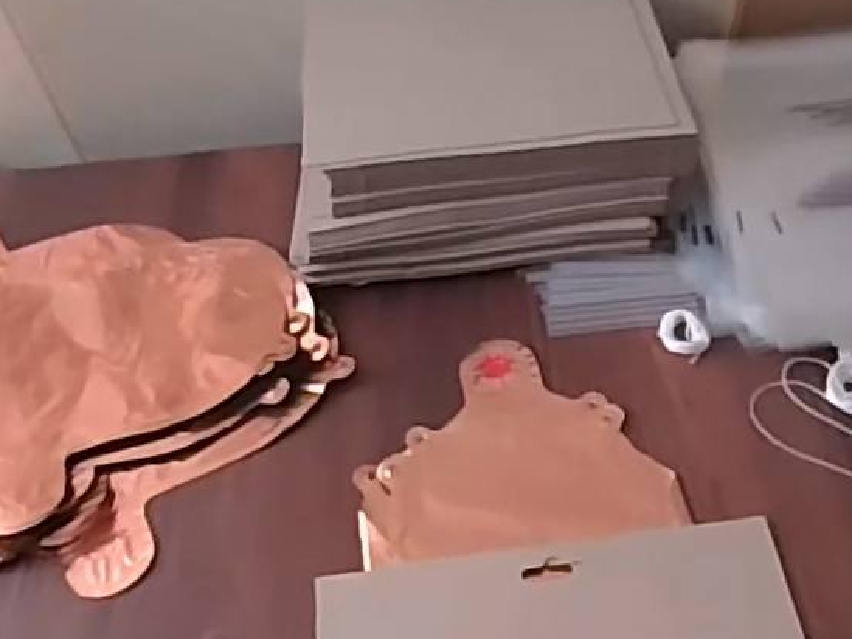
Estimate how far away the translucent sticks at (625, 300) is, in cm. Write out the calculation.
Opposite edges: (540, 309), (696, 292)
Real span ~ 8.4 cm
Span in pixels = sqrt((696 - 540)**2 + (309 - 292)**2) = 157 px
Focal length ~ 940 px
Depth = focal length * real span / span in pixels = 940 * 8.4 / 157 = 50.3 cm
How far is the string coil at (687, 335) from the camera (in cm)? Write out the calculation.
Opposite edges: (658, 323), (710, 345)
Real span ~ 2.9 cm
Span in pixels = sqrt((710 - 658)**2 + (345 - 323)**2) = 56 px
Depth = focal length * real span / span in pixels = 940 * 2.9 / 56 = 48.7 cm
